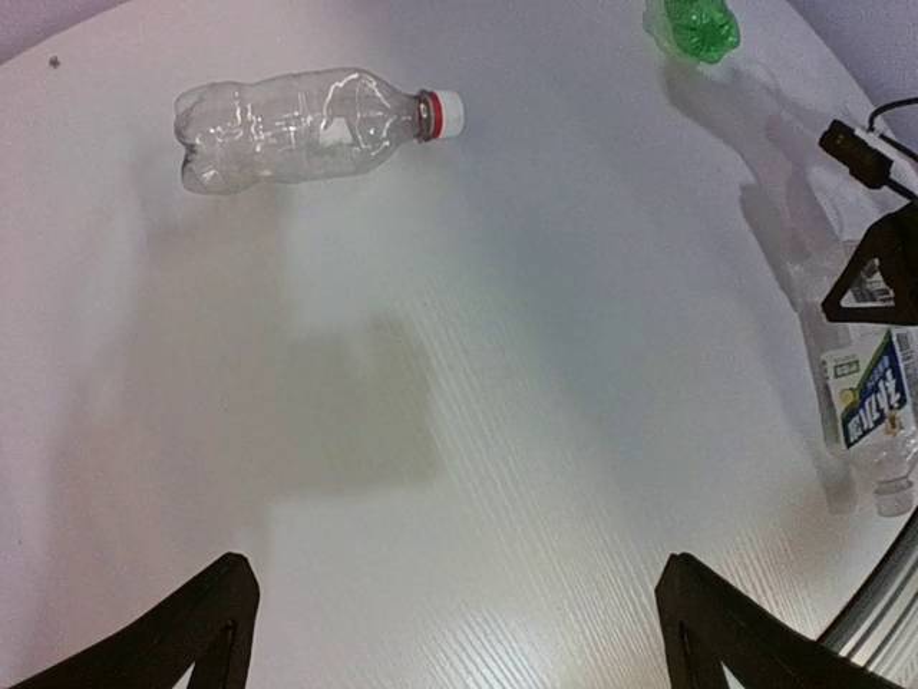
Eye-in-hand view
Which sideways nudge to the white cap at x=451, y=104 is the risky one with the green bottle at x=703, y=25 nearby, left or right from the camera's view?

right

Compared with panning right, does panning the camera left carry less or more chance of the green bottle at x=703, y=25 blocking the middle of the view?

less

